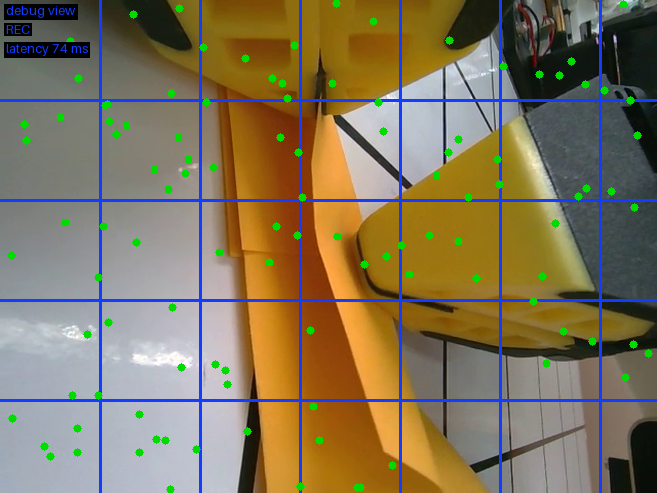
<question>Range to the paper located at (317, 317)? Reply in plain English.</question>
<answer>Close to 3.4 inches.</answer>
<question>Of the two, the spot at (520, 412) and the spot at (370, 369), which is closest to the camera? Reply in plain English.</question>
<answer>The spot at (370, 369), it seems.</answer>
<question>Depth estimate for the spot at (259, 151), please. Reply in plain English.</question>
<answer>3.3 inches.</answer>
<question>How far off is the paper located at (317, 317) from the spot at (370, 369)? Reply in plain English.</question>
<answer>I'd say 0.6 inches.</answer>
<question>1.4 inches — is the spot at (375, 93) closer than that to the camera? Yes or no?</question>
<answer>no</answer>
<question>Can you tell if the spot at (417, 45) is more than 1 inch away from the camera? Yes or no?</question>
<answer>yes</answer>
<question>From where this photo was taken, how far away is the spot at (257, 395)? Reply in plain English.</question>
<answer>I'd estimate 3.1 inches.</answer>
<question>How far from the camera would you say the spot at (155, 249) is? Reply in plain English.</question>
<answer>Close to 2.5 inches.</answer>
